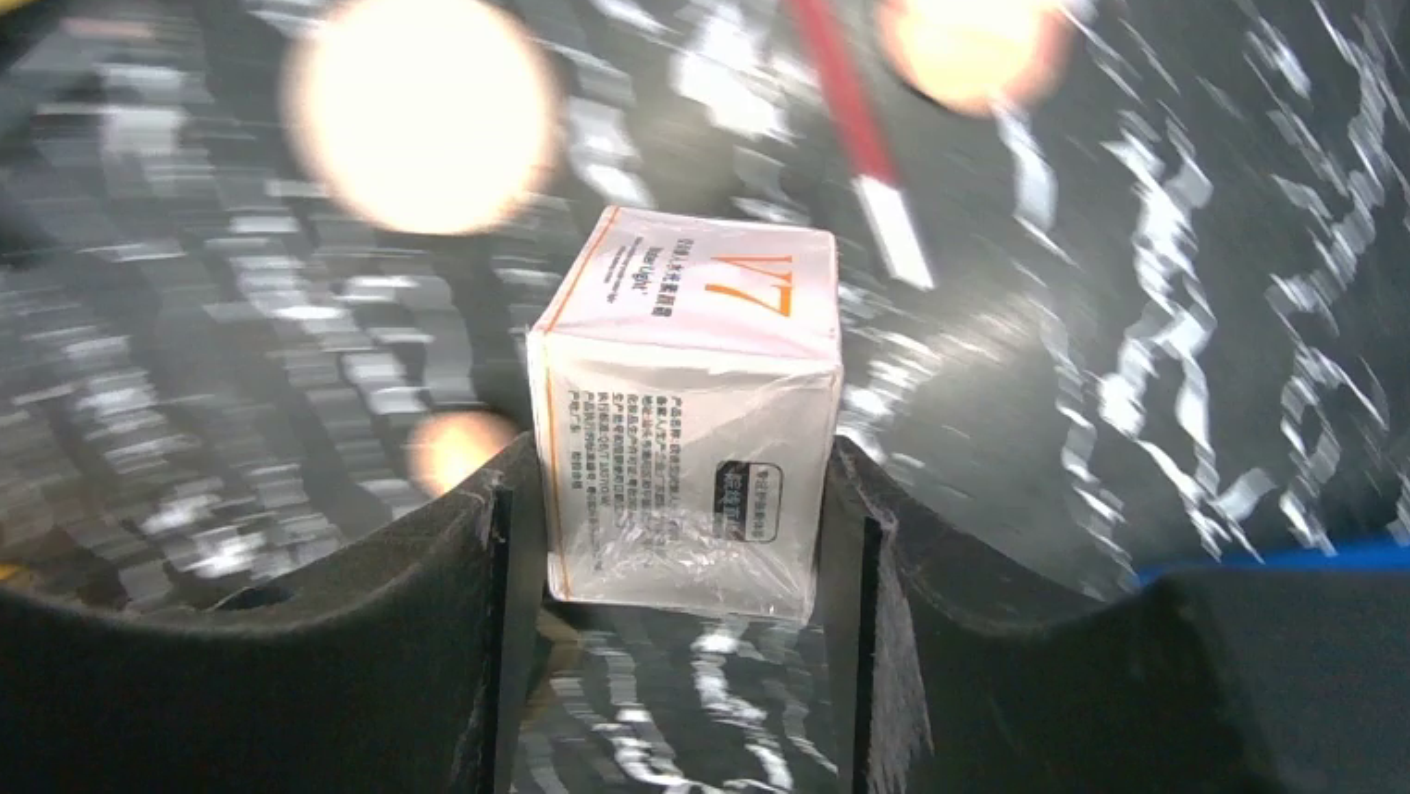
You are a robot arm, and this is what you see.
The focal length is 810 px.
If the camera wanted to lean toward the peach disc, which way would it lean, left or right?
Left
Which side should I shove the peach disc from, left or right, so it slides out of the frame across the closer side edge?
Right
